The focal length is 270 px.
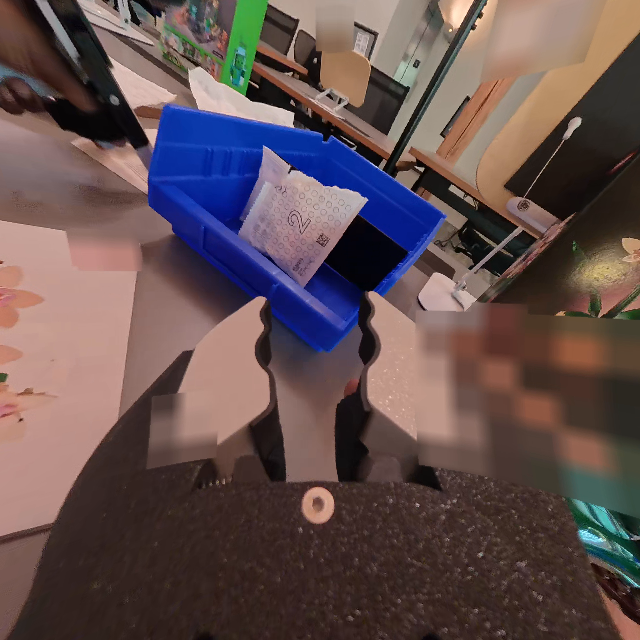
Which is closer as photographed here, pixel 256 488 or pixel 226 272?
pixel 256 488

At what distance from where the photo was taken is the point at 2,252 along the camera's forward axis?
0.581 ft

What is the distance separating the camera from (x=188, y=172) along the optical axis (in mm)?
238

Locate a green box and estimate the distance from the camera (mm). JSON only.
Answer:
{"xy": [211, 41], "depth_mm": 598}

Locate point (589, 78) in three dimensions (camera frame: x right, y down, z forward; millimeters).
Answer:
(277, -248, 276)

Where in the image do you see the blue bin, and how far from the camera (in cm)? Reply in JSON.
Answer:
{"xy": [214, 221], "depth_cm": 21.4}

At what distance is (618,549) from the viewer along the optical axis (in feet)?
0.41

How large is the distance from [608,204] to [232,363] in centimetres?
33.8

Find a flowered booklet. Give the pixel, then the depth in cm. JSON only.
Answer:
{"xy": [31, 346], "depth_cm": 14.9}

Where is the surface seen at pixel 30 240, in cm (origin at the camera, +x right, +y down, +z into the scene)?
(-20.6, -5.7, 19.1)

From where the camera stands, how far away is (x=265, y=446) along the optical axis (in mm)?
75

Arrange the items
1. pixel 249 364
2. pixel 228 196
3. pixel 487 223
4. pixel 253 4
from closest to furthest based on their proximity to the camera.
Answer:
pixel 249 364
pixel 228 196
pixel 253 4
pixel 487 223

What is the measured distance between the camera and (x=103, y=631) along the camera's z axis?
37 mm

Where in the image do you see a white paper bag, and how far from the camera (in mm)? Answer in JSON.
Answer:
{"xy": [298, 228], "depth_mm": 275}

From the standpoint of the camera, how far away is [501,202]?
1.081 feet

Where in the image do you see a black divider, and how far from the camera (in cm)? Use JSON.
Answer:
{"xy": [363, 256], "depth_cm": 31.3}

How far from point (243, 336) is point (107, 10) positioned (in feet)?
3.84

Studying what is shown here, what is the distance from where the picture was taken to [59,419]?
134mm

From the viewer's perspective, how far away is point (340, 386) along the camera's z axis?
227mm

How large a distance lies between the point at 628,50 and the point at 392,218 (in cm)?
26.2

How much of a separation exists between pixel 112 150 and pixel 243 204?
158mm

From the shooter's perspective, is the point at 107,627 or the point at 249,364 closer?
the point at 107,627
